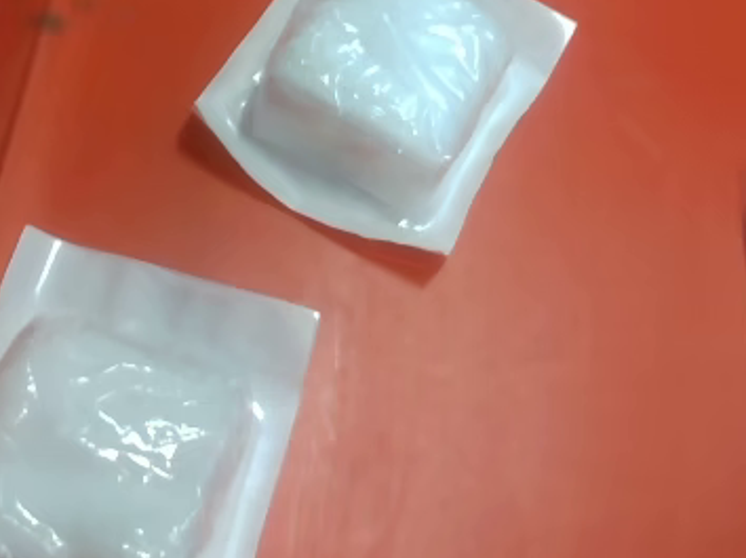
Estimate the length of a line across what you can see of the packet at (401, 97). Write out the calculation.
Physical size ~ 6.8 cm
Opposite edges: (262, 18), (496, 151)
Apparent size = sqrt((496 - 262)**2 + (151 - 18)**2) = 269 px
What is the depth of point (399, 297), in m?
0.30
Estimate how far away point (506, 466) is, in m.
0.28
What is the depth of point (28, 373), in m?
0.25
